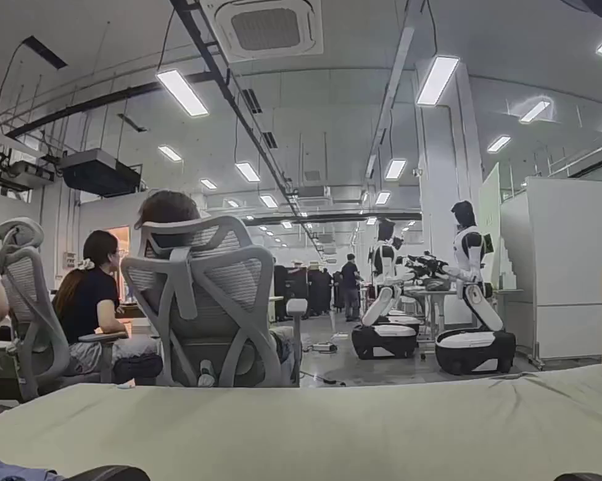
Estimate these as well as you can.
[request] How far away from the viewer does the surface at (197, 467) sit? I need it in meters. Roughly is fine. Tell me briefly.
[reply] 0.5m, roughly.
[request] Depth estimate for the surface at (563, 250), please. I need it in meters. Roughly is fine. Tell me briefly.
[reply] It's roughly 2.6m from the lens.
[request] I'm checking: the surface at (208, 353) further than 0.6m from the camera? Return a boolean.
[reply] true
